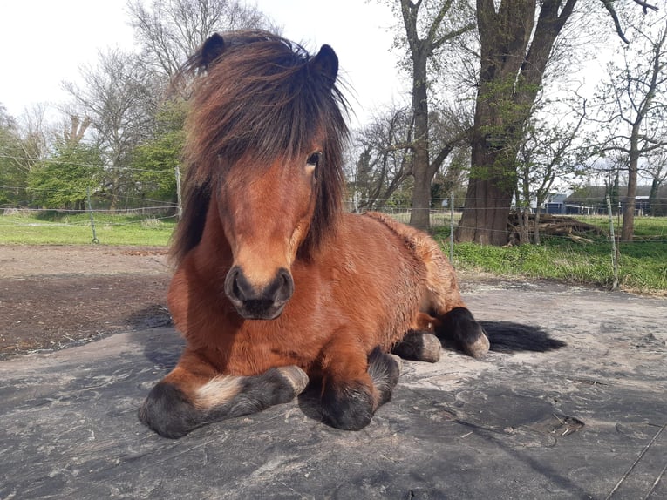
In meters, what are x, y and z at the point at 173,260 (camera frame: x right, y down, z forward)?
(-1.08, 0.07, 2.92)

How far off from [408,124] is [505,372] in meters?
21.3

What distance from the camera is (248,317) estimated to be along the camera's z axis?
174cm

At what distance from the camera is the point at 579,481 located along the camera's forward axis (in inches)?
59.2

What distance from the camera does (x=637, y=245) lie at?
1256cm

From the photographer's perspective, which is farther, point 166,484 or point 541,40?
point 541,40

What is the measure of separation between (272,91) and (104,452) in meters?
1.81

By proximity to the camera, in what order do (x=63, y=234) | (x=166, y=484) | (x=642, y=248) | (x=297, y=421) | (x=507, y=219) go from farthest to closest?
(x=63, y=234) > (x=507, y=219) > (x=642, y=248) > (x=297, y=421) > (x=166, y=484)

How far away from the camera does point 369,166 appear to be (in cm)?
2659

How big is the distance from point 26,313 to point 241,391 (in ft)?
15.7

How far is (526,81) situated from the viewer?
13236 mm

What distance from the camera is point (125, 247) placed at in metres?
14.4

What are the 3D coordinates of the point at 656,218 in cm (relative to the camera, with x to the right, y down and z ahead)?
(1601, -158, 2136)

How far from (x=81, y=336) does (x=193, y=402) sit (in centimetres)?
338

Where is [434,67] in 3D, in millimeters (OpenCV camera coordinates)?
(3831, -6919, 16309)

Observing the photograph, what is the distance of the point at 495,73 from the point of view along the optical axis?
1419cm

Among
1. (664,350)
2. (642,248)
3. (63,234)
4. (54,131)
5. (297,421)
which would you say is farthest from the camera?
(54,131)

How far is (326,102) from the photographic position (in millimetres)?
2336

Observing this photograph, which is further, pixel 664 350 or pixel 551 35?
pixel 551 35

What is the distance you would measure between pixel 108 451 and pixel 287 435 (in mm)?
733

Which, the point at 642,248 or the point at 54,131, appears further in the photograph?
the point at 54,131

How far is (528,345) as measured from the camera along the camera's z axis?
3416mm

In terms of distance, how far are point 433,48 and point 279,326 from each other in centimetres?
1648
